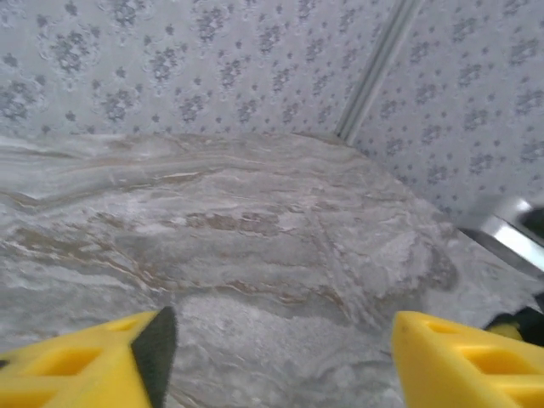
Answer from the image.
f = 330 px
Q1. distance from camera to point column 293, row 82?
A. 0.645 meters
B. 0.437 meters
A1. A

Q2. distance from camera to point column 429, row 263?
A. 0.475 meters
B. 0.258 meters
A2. A

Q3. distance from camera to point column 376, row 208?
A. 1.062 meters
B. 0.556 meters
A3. B

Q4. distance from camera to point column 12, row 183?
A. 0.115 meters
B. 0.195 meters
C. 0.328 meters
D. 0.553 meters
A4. C

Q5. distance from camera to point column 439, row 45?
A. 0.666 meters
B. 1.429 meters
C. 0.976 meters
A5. A

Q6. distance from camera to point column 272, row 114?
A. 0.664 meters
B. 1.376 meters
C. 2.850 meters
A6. A

